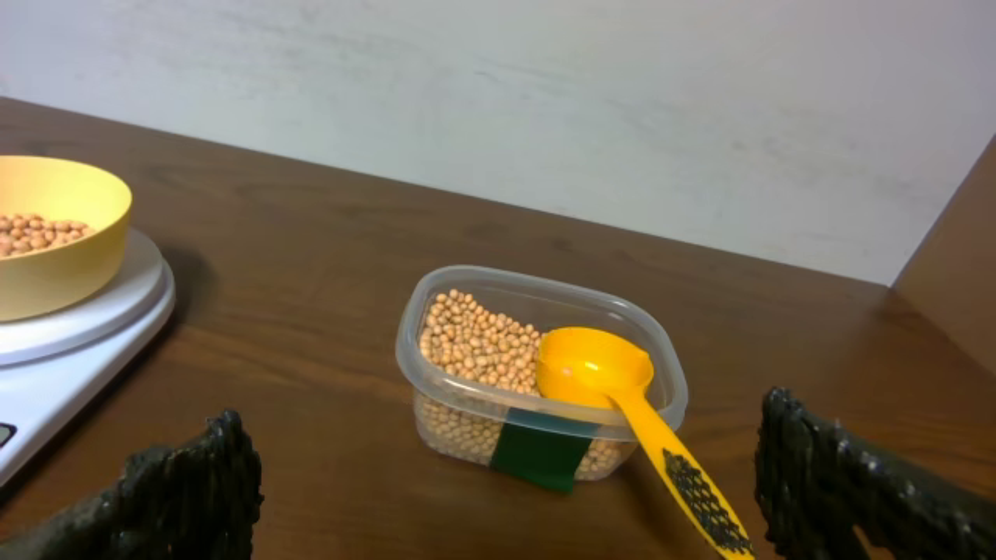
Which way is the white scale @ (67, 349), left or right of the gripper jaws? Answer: Left.
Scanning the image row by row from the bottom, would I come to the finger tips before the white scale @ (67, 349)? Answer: Yes.
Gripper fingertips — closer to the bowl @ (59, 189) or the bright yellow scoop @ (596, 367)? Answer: The bright yellow scoop.
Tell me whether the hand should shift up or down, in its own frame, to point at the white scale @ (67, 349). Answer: Down.
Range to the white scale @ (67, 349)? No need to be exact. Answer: 0.26 meters.
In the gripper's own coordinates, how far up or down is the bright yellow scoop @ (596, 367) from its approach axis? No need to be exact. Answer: Down 0.09 meters.
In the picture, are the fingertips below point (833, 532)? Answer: No.
